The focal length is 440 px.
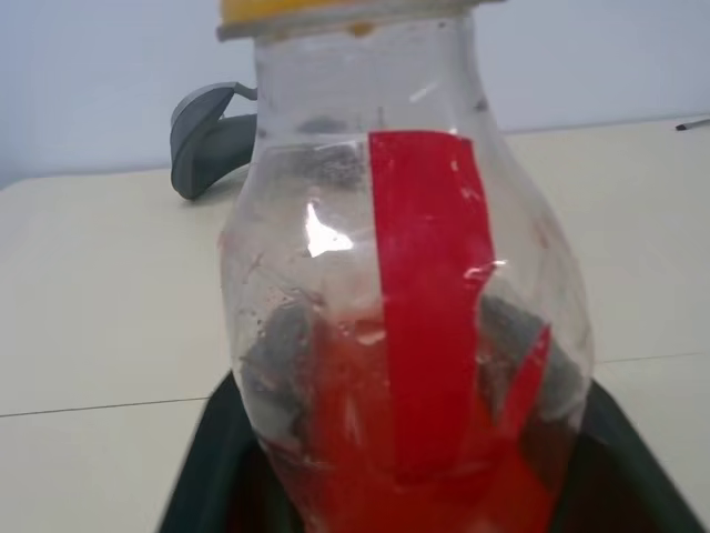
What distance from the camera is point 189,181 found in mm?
364

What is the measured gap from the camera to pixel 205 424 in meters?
0.076

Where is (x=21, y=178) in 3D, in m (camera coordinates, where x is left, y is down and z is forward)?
(0.376, -0.101, 0.491)

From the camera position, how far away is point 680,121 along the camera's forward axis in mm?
477

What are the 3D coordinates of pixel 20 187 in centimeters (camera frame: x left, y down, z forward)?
(36.2, -8.7, 47.1)

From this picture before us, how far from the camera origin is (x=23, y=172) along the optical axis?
48.8 centimetres

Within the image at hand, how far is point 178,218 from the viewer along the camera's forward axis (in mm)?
355

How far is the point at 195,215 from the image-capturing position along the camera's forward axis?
35.2 centimetres

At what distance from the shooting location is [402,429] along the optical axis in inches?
2.53

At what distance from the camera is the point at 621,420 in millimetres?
80

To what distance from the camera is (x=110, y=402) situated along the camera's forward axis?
190 mm
